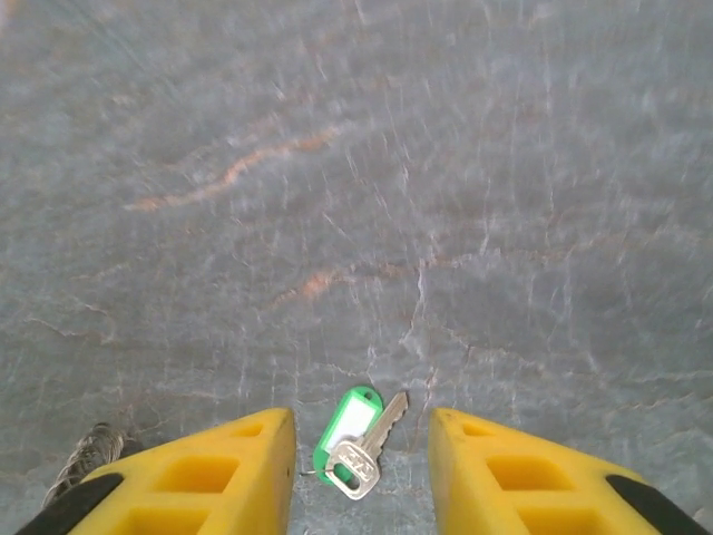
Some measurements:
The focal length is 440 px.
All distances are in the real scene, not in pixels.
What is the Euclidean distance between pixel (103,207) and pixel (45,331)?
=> 0.10m.
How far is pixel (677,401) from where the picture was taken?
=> 0.17m.
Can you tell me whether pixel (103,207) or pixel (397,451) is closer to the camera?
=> Pixel (397,451).
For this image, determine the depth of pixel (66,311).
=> 0.32m.
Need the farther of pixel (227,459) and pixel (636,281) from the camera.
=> Pixel (636,281).
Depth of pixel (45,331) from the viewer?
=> 0.32m.
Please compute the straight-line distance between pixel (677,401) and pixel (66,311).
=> 0.38m.
